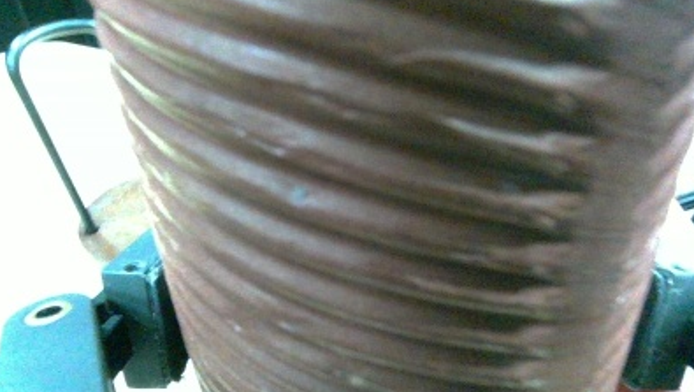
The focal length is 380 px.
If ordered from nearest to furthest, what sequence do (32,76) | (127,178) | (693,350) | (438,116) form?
(438,116) → (693,350) → (127,178) → (32,76)

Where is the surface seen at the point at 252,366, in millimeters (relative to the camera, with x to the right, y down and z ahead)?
(-14, 25, 57)

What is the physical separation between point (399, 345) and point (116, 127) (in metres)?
0.413

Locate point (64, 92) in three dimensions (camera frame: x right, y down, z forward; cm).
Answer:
(-31.9, -11.7, 43.0)

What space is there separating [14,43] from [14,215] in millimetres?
141

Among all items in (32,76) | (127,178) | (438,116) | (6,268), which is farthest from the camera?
(32,76)

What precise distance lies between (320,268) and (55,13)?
1.498m

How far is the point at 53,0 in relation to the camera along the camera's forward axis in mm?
1125

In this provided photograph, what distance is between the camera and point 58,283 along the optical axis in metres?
0.229

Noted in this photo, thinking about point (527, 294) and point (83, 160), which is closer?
point (527, 294)

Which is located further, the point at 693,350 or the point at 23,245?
the point at 23,245

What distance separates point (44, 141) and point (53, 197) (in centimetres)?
10.4

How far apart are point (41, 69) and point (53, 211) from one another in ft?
1.007

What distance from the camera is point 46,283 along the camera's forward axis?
0.229m

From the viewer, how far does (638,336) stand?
0.235ft

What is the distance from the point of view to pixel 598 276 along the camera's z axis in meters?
0.050

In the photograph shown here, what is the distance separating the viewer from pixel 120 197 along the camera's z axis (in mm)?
276

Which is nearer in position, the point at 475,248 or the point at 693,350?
the point at 475,248

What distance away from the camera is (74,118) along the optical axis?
386mm

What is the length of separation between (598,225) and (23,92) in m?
0.250

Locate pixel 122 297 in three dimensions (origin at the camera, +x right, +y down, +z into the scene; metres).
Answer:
(-0.041, 0.019, 0.070)

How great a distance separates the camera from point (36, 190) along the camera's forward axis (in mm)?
295

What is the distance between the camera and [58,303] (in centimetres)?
6.7
